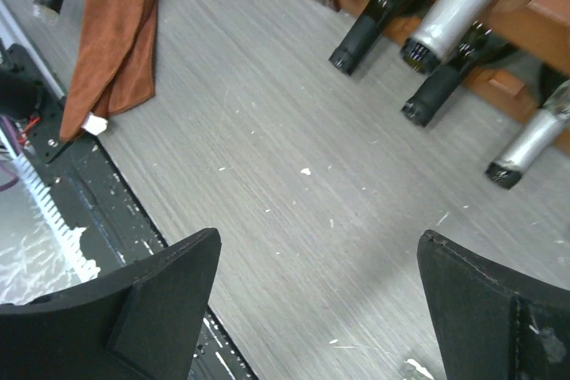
Query: If you stood beside the camera facing the same way as the lens, which side is the wine rack @ (545, 25) on, right or left?
Result: right
Query: If you stood beside the camera facing the same way as the lens, which side is the wine rack @ (545, 25) on, right or left?
Result: right
